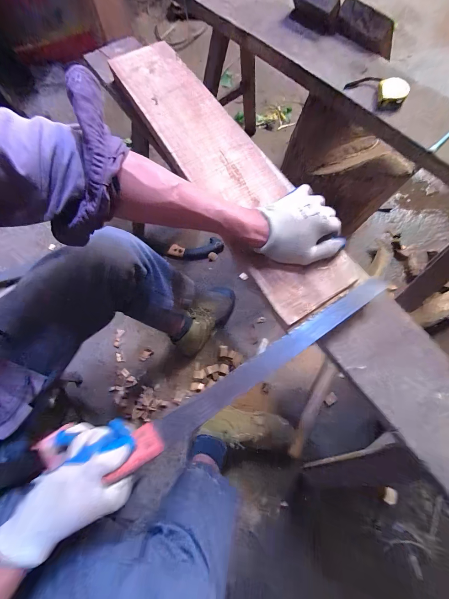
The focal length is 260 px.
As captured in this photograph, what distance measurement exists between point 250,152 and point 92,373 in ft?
2.476

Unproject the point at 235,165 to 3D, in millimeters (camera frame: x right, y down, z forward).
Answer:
(19, -231, 441)

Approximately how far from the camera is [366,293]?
365mm

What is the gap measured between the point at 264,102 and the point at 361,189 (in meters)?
0.890

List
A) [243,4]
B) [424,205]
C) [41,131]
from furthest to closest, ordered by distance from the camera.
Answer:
[424,205] > [243,4] > [41,131]

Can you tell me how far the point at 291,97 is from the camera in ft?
3.940

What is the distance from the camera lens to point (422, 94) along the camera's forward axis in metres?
0.535

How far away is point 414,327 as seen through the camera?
1.244ft

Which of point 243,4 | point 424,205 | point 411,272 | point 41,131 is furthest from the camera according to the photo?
point 424,205

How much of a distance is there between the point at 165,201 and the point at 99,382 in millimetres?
690

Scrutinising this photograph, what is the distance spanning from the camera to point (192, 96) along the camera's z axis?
1.629ft

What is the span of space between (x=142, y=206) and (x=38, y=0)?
1.202 metres

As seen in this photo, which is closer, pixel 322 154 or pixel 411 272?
pixel 322 154

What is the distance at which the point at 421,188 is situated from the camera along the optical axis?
1.059 meters

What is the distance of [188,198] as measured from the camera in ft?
1.030

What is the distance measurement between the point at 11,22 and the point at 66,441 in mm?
1313

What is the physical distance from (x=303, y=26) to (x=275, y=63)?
12.0cm

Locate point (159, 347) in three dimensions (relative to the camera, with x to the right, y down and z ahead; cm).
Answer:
(-21.3, 15.9, 84.2)

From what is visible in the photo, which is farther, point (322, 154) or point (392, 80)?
point (322, 154)

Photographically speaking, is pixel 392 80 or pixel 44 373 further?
pixel 392 80

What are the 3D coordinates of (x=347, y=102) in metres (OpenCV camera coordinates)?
(0.268, -0.430, 0.558)

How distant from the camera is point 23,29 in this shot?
867mm

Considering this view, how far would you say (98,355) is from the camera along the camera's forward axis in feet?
2.695
